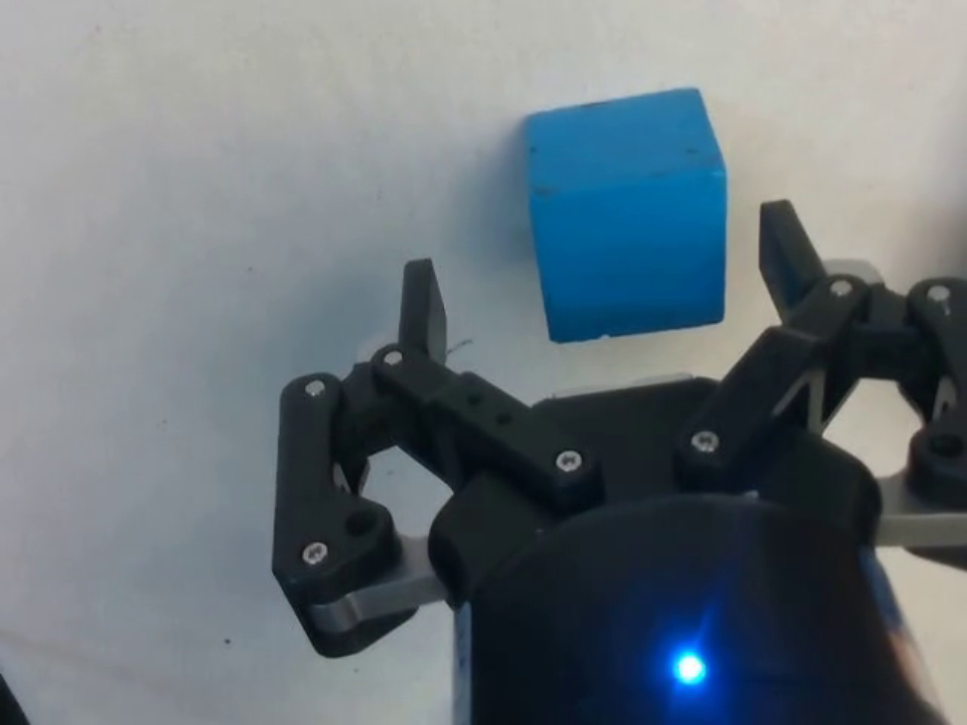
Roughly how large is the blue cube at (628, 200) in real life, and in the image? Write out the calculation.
True span: about 6.8 cm
Edges: (614, 100), (648, 333)
Apparent span = sqrt((648 - 614)^2 + (333 - 100)^2) = 235 px
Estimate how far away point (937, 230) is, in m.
0.294
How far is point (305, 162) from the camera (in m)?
0.285
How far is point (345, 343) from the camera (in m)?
0.331
